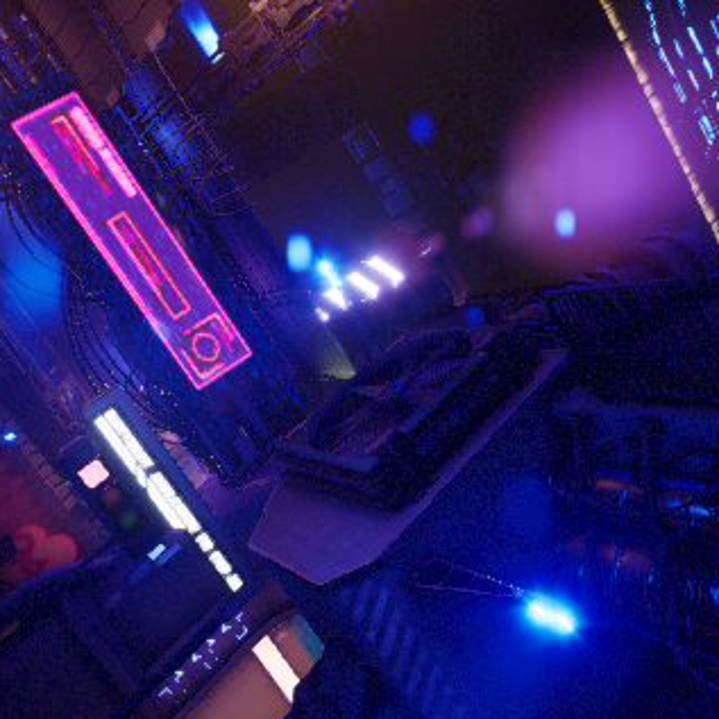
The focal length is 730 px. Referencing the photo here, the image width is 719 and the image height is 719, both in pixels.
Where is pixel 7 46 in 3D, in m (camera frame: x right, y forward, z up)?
(-13.82, 29.06, 12.58)

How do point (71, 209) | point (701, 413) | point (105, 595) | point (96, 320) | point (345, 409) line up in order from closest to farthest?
point (701, 413) → point (345, 409) → point (71, 209) → point (105, 595) → point (96, 320)

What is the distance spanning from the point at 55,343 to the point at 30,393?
6.42 meters

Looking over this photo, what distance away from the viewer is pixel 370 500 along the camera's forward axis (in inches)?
508

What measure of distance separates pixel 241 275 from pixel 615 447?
2098 centimetres

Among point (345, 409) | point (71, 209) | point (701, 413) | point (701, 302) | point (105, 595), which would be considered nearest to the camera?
point (701, 413)

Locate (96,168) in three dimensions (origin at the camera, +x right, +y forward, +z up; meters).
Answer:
(-10.07, 28.83, 7.59)

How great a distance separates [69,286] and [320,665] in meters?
21.0

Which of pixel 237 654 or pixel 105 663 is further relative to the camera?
pixel 237 654

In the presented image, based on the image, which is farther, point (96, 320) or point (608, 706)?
point (96, 320)

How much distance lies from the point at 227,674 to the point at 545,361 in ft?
78.4

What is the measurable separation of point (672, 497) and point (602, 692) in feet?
16.1

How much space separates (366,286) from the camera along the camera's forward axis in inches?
2499

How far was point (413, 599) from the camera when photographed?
12288 mm

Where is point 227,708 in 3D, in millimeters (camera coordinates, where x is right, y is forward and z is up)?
(-4925, 32809, -13512)

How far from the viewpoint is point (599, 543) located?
13.1m

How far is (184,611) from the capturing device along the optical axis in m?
31.2

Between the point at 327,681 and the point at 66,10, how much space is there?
721 inches

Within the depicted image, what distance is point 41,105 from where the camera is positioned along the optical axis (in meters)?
27.9

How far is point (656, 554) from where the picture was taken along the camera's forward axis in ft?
38.2

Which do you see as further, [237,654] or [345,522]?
[237,654]

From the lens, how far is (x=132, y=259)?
2983 centimetres

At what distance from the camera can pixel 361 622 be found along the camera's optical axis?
12.5 meters
